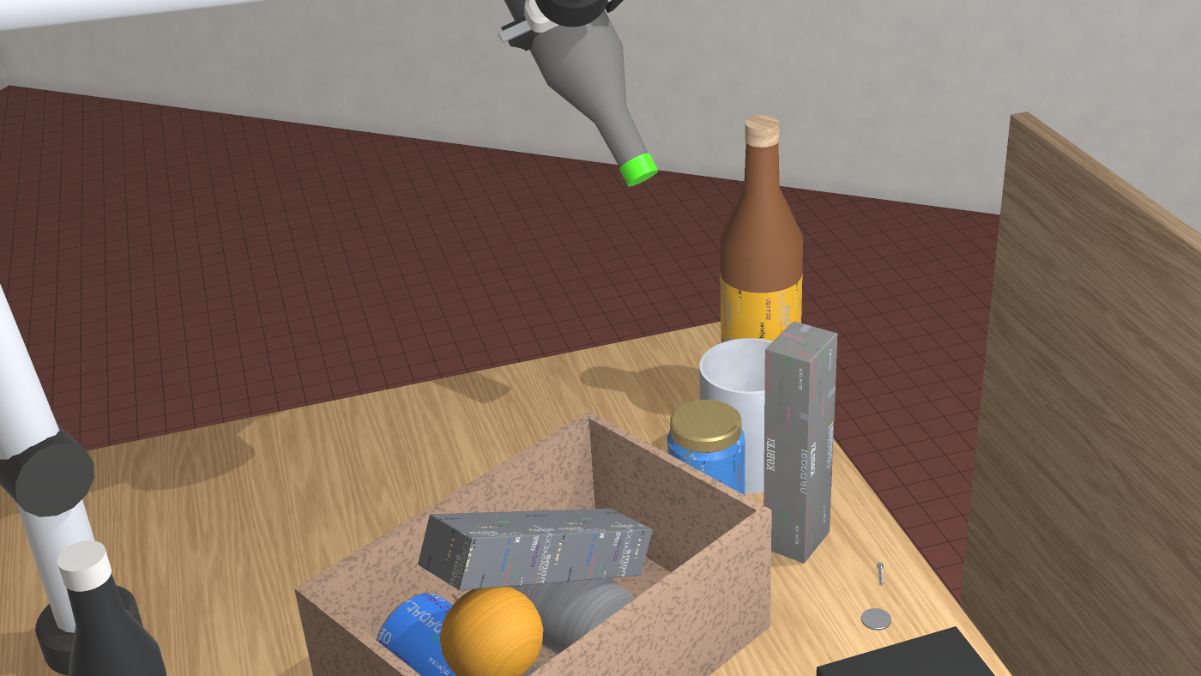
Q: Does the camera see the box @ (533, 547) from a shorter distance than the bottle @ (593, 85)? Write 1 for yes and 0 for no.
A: 1
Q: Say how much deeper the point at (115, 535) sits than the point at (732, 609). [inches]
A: 7.7 inches
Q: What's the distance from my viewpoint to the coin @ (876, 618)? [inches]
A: 46.5 inches
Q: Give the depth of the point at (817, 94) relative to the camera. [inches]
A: 134.0 inches
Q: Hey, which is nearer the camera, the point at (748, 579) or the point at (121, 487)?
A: The point at (748, 579)
